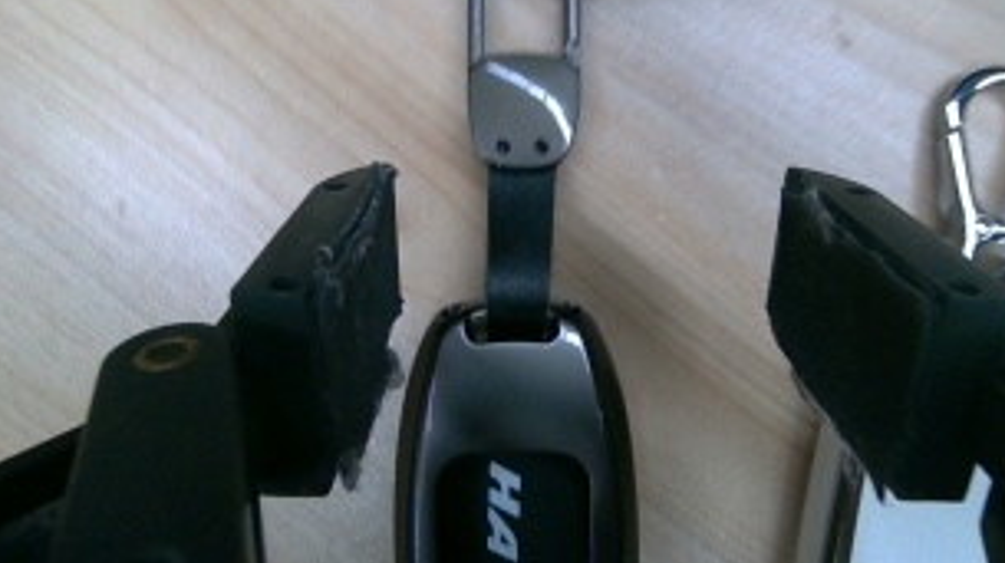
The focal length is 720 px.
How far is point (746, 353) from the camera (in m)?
0.136
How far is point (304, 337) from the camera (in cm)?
6.9
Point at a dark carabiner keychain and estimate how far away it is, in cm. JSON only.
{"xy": [515, 465], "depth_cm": 11.7}
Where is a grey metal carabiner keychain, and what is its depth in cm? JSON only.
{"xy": [878, 544], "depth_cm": 12.7}
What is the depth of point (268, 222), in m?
0.137
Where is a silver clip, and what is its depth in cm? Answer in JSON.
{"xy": [525, 87], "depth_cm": 13.0}
